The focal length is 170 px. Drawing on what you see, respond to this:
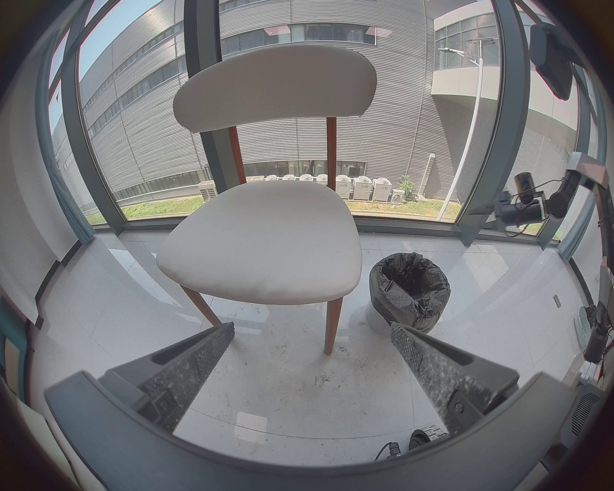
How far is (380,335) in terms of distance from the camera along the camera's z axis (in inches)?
18.81

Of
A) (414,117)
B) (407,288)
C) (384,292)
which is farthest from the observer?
(414,117)

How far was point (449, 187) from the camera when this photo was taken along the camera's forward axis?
0.776 meters

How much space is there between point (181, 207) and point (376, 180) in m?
1.243

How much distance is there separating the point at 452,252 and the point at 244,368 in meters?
1.194

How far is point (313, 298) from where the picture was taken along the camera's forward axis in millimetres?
200

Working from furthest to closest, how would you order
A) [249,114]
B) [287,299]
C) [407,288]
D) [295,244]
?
[407,288]
[249,114]
[295,244]
[287,299]

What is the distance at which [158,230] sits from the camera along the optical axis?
99.3cm

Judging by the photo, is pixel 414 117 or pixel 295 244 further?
pixel 414 117

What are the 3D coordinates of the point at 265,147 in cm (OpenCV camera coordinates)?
(-20.7, -49.4, 75.0)

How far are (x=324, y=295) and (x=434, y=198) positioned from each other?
1.056 meters

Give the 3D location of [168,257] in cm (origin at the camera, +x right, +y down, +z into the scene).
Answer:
(-24.5, 2.1, 24.2)

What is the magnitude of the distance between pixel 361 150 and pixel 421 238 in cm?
64.7

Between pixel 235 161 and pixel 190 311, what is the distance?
1.844 feet

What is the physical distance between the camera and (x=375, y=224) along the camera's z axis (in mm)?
930

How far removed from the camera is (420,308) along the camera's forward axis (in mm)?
326

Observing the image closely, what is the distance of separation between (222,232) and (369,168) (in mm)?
793

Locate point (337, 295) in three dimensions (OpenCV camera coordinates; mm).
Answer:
(40, 64, 207)

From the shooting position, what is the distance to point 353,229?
28.6 centimetres

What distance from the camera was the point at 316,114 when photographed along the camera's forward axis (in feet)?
1.027

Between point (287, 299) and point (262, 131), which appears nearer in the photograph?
point (287, 299)

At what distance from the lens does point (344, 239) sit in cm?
25.8

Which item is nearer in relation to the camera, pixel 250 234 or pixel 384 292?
pixel 250 234
